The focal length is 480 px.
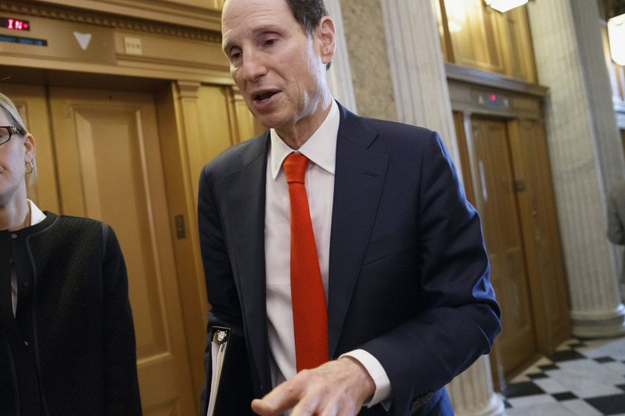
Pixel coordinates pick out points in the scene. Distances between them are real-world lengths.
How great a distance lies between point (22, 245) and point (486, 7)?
4819mm

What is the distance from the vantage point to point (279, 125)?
3.51ft

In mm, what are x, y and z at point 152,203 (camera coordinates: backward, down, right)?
(-2391, -20, -792)

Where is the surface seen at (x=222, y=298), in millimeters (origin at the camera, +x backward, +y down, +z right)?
(-1211, 228, -227)

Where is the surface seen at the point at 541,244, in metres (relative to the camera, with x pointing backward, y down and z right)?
(-5.16, 0.39, 2.43)

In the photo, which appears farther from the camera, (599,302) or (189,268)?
(599,302)

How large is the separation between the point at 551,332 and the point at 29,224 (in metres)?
5.14

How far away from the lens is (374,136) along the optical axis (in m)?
1.13

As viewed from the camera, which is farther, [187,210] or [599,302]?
[599,302]

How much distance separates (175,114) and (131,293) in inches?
34.9

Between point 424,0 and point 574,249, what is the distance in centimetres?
366

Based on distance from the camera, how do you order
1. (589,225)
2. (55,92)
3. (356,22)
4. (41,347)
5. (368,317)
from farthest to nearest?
(589,225)
(356,22)
(55,92)
(41,347)
(368,317)

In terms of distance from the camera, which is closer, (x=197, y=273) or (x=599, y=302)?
(x=197, y=273)

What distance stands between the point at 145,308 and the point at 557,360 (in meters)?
4.20

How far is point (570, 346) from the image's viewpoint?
5180 mm

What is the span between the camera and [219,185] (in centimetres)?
121

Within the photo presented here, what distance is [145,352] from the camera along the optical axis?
229 centimetres

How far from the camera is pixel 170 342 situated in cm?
236

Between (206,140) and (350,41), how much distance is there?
3.22 feet

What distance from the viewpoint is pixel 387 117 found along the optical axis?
9.18ft

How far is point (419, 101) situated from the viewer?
9.78 ft

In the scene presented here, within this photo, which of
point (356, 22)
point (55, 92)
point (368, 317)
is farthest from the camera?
point (356, 22)

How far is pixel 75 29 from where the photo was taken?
2.03 m
